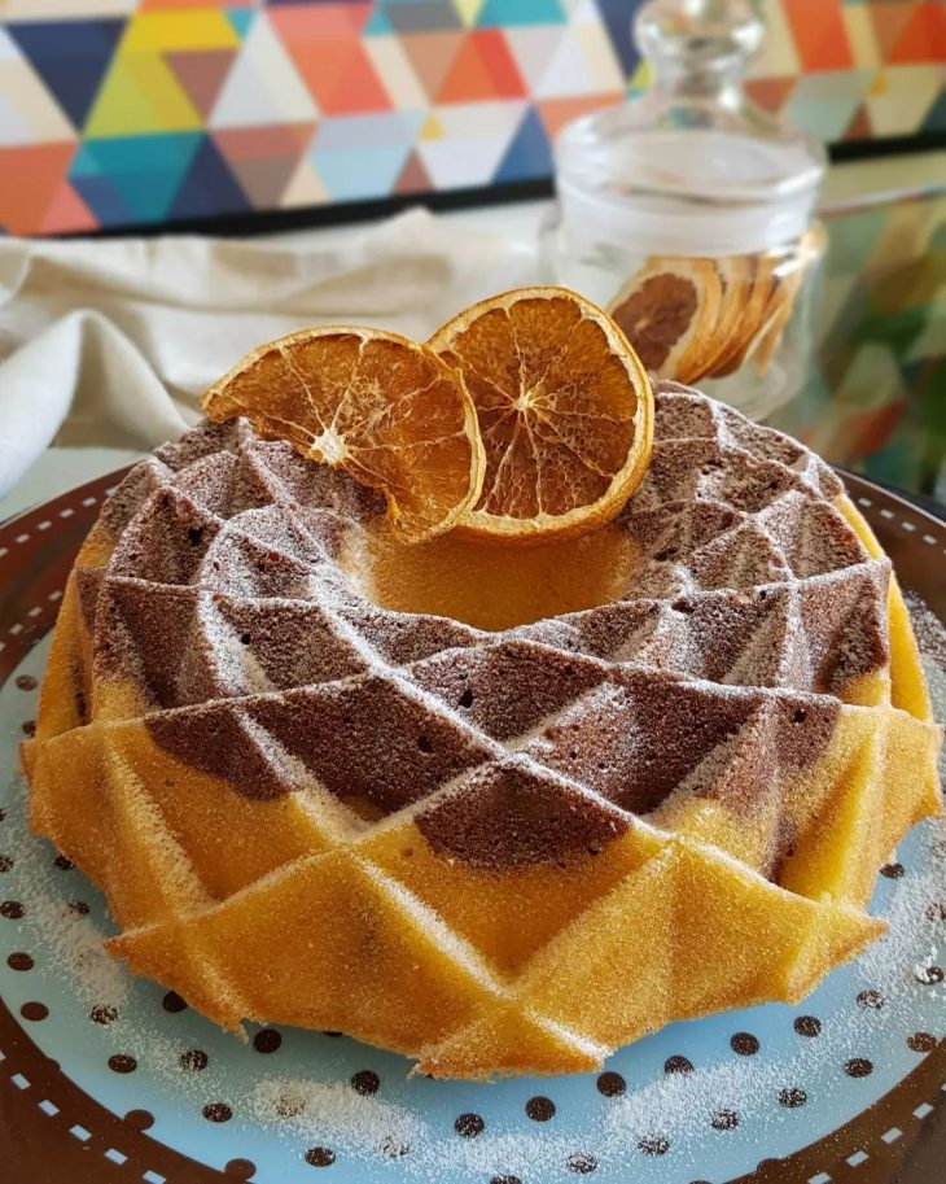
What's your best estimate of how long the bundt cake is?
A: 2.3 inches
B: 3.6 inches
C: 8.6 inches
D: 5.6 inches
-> C
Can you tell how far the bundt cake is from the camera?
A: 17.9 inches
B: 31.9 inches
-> A
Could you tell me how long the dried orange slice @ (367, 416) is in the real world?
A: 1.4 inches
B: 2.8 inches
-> B
